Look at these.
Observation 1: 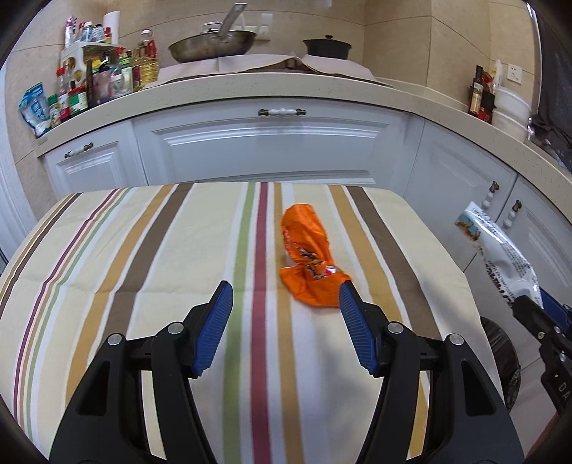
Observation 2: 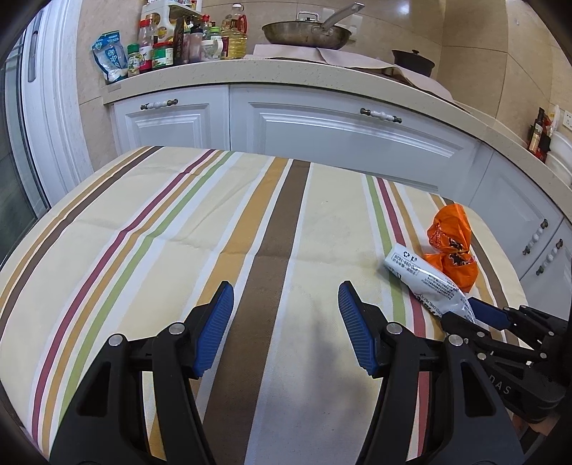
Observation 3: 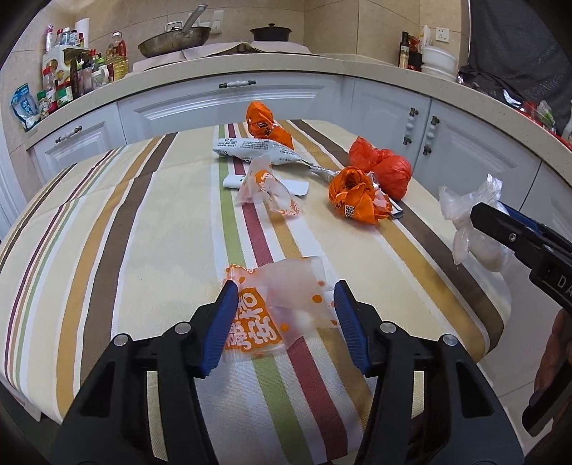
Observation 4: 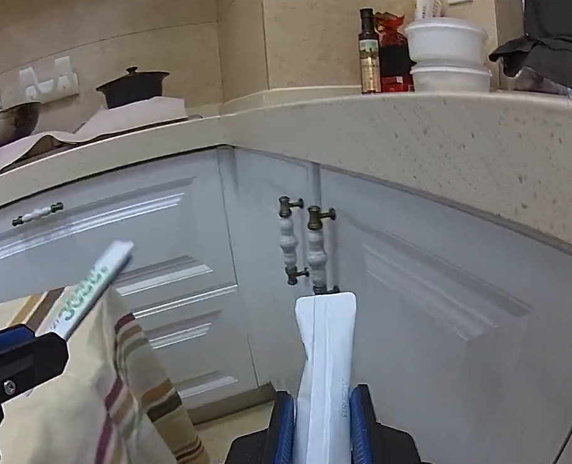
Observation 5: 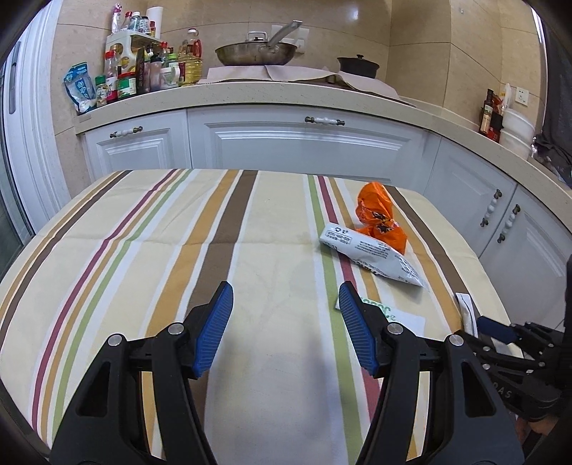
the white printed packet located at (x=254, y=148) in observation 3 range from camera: 10.2 inches
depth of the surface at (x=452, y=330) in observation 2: 5.1 inches
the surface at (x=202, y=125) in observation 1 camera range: 18.7 inches
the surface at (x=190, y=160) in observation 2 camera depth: 13.7 inches
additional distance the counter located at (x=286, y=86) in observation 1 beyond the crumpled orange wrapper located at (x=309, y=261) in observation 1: 10.5 inches
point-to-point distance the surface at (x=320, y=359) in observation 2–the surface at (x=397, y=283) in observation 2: 4.1 inches
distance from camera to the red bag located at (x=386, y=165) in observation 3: 8.2 inches
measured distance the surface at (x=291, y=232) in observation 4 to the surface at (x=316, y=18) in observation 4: 25.1 inches
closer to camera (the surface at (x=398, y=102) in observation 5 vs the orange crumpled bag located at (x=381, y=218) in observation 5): the orange crumpled bag located at (x=381, y=218) in observation 5
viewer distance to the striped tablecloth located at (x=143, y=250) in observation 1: 8.8 inches
